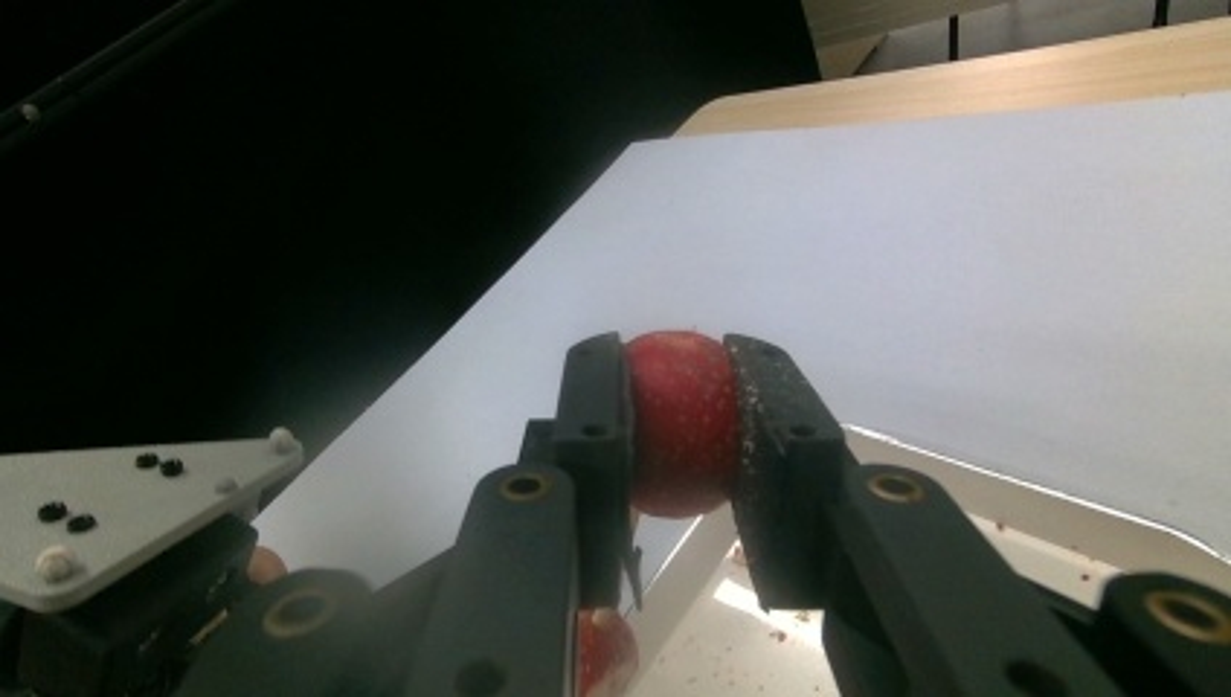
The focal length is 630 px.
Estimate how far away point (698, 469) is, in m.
0.09
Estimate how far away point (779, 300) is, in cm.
32.8
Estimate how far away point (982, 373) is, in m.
0.24
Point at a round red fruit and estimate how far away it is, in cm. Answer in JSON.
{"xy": [677, 422], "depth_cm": 9.2}
